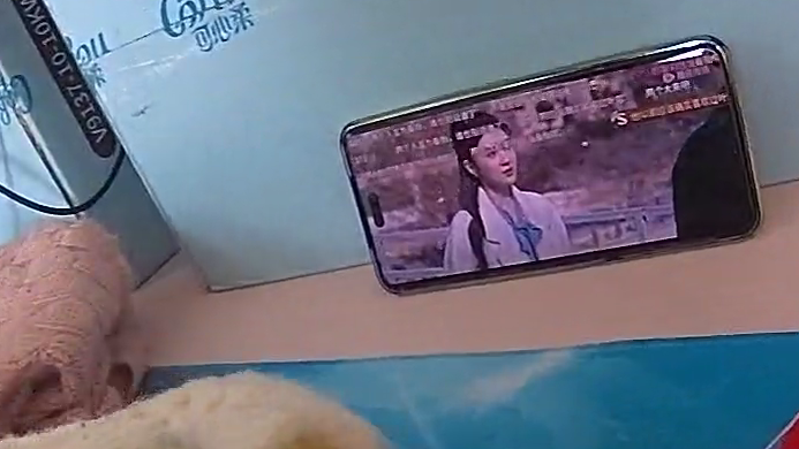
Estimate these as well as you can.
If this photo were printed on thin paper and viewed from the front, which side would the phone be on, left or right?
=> right
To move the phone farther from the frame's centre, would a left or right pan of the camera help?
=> left
